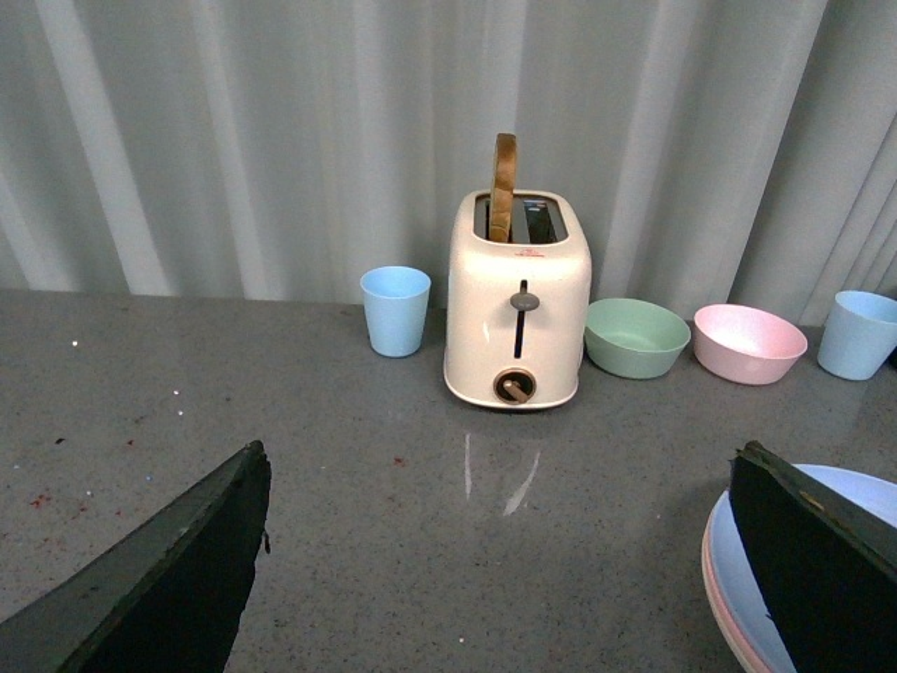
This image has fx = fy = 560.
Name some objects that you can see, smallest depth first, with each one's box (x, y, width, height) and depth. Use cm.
- cream toaster: [443, 188, 148, 221]; 46.7 cm
- brown bread slice: [489, 133, 28, 110]; 52.8 cm
- light blue cup: [817, 292, 80, 88]; 60.7 cm
- light blue cup: [360, 266, 72, 92]; 62.9 cm
- pink bowl: [694, 304, 113, 82]; 67.8 cm
- green bowl: [584, 299, 107, 80]; 68.8 cm

